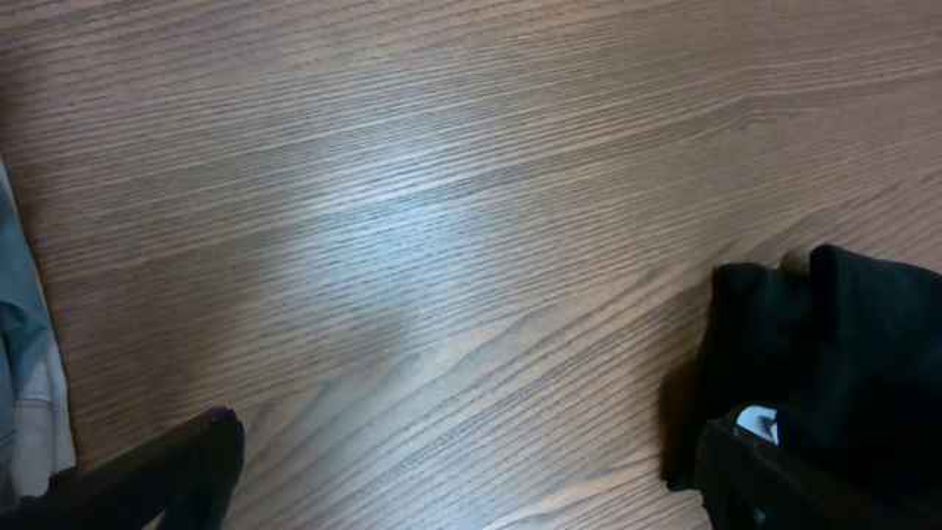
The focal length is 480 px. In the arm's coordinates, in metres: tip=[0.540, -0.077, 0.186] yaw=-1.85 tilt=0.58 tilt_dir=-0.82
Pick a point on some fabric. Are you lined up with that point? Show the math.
Fabric: pixel (822, 348)
Where the gripper would land: (364, 333)
Offset right in the picture ≈ 0.305 m
Offset up in the picture ≈ -0.014 m
Picture right, in the arm's axes = (cos(yaw), sin(yaw)) = (cos(-1.85), sin(-1.85)) = (-0.276, -0.961)
Picture up, in the arm's axes = (-sin(yaw), cos(yaw)) = (0.961, -0.276)
Move = offset right × picture right + offset up × picture up = 0.305 × (-0.276, -0.961) + (-0.014) × (0.961, -0.276) = (-0.098, -0.289) m
Target = tip + move = (0.540, -0.077) + (-0.098, -0.289) = (0.442, -0.366) m
Length of the move = √((-0.098)² + (-0.289)²) = 0.305 m
Lined up (within 0.02 m)? 0.305 ≥ 0.02, so no
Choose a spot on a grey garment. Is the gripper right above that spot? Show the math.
Grey garment: pixel (24, 317)
Where the gripper would land: (364, 333)
Offset right in the picture ≈ -0.139 m
Offset up in the picture ≈ 0.014 m
Picture right, in the arm's axes = (cos(yaw), sin(yaw)) = (cos(-1.85), sin(-1.85)) = (-0.276, -0.961)
Picture up, in the arm's axes = (-sin(yaw), cos(yaw)) = (0.961, -0.276)
Move = offset right × picture right + offset up × picture up = -0.139 × (-0.276, -0.961) + 0.014 × (0.961, -0.276) = (0.052, 0.130) m
Target = tip + move = (0.540, -0.077) + (0.052, 0.130) = (0.592, 0.053) m
Length of the move = √(0.052² + 0.130²) = 0.140 m
Lined up (within 0.02 m)? 0.140 ≥ 0.02, so no
